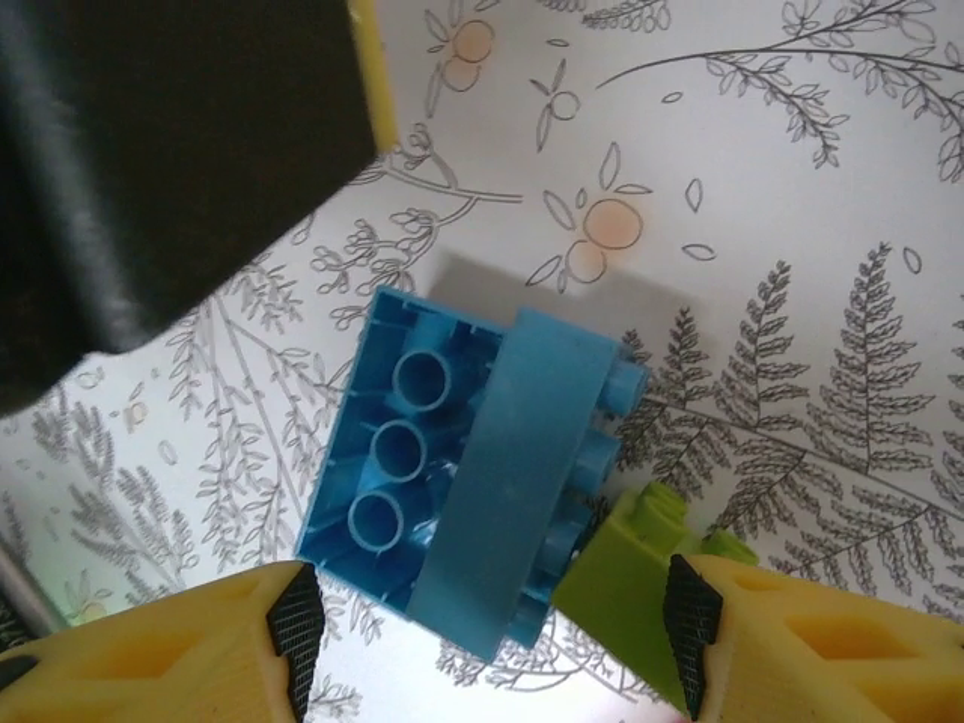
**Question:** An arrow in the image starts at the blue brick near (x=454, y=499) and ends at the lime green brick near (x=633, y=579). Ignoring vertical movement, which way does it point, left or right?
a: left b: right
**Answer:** b

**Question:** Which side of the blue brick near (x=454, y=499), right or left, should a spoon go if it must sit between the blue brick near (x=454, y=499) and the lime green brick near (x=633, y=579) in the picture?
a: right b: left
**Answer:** a

